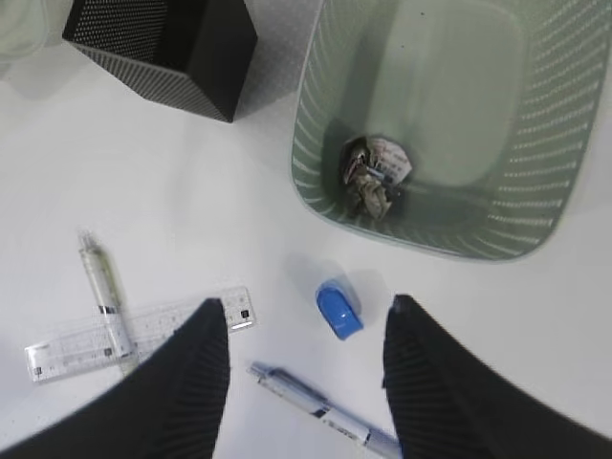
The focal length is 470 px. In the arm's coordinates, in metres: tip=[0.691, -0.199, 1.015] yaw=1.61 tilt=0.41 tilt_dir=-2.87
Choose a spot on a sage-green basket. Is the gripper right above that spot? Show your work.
Sage-green basket: pixel (316, 115)
Spot straight below the gripper: (327, 238)
Error right in the picture ≈ -0.007 m
Error up in the picture ≈ 0.085 m
Picture right, in the arm's axes = (cos(yaw), sin(yaw)) = (cos(1.61), sin(1.61)) = (-0.039, 0.999)
Picture up, in the arm's axes = (-sin(yaw), cos(yaw)) = (-0.999, -0.039)
Move = error right × picture right + error up × picture up = -0.007 × (-0.039, 0.999) + 0.085 × (-0.999, -0.039) = (-0.085, -0.010) m
Target = tip + move = (0.691, -0.199) + (-0.085, -0.010) = (0.606, -0.209) m
Distance to move = √((-0.085)² + (-0.010)²) = 0.086 m
Lined up (within 0.02 m)? 0.086 ≥ 0.02, so no
